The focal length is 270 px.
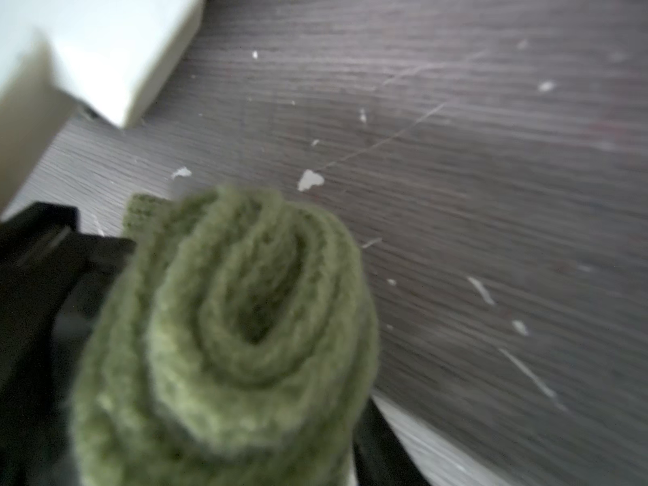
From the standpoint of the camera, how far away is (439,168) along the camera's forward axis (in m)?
0.081

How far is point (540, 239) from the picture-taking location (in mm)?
74

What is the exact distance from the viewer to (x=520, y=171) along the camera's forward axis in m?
0.073

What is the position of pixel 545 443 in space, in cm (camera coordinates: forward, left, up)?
(8.4, -6.4, -5.5)

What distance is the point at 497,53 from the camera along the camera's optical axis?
2.74 inches

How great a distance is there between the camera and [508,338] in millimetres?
82

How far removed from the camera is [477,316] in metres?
0.085

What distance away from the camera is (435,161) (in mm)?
81

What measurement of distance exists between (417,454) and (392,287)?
6.2 cm

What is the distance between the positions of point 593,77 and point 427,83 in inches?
1.35

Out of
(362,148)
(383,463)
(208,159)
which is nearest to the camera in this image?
(383,463)

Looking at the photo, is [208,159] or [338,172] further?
[208,159]

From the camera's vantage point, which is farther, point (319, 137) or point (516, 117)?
point (319, 137)

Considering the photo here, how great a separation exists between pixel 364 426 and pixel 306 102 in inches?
3.78

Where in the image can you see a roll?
(243, 336)

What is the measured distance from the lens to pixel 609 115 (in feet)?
0.208

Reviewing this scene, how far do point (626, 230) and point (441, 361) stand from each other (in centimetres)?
5.6

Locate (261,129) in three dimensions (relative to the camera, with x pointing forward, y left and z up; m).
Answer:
(0.107, 0.025, 0.042)
